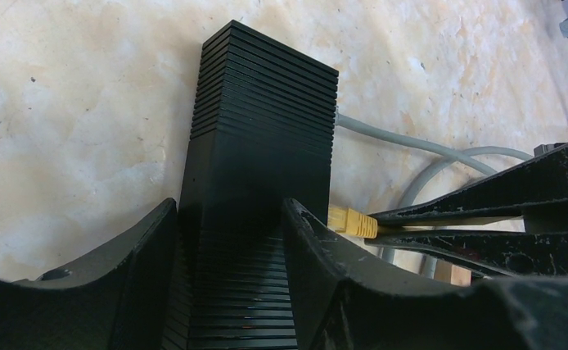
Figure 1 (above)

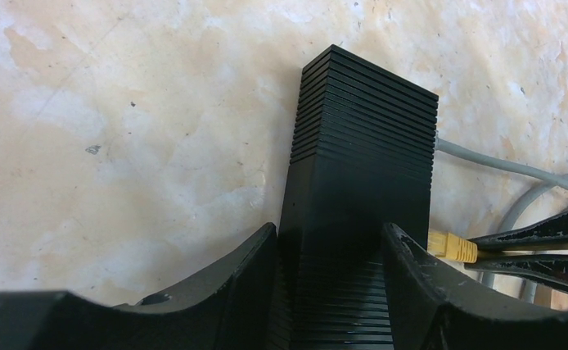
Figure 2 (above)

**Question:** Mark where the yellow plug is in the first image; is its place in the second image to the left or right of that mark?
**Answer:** right

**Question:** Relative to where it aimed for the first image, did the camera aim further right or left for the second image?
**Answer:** left

